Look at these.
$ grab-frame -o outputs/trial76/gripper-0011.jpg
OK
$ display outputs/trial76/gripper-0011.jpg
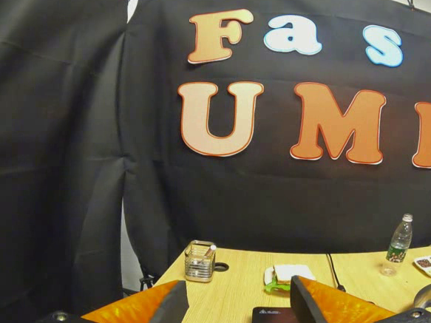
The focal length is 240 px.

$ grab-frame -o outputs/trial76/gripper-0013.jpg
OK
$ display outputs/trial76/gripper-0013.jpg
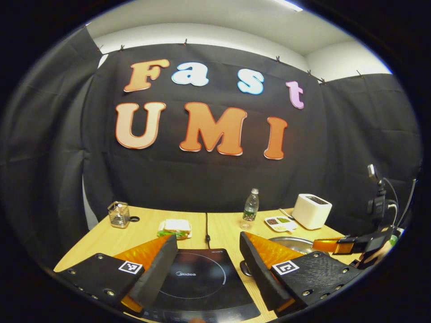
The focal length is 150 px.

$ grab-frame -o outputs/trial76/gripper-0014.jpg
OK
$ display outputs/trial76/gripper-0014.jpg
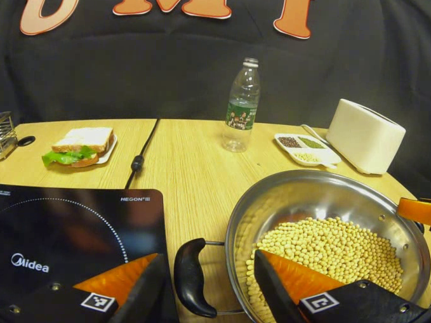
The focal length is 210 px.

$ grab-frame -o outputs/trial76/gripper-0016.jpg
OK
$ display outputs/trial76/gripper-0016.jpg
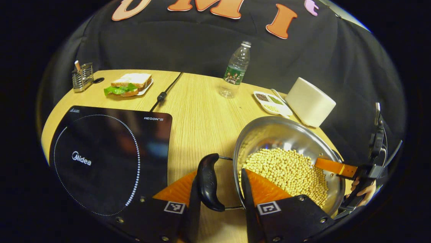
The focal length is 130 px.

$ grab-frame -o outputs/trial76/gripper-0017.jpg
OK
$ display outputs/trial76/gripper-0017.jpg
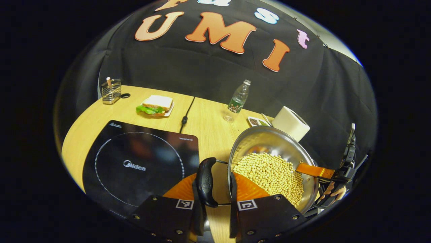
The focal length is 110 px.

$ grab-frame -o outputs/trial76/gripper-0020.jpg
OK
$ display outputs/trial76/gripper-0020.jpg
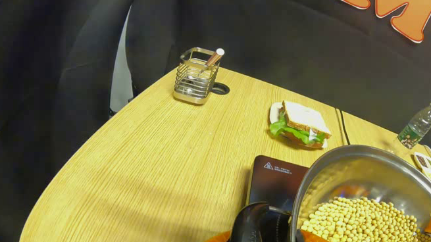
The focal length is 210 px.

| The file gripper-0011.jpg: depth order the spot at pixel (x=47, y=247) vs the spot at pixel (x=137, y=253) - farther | spot at pixel (x=137, y=253) |
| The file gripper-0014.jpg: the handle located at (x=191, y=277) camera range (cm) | 12 |
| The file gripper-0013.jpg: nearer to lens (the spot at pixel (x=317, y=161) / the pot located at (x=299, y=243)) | pot located at (x=299, y=243) |
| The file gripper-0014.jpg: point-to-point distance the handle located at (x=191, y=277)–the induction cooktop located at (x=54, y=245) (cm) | 14 |
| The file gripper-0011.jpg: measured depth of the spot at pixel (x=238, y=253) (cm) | 74 |
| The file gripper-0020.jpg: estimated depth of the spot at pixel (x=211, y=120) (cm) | 41 |
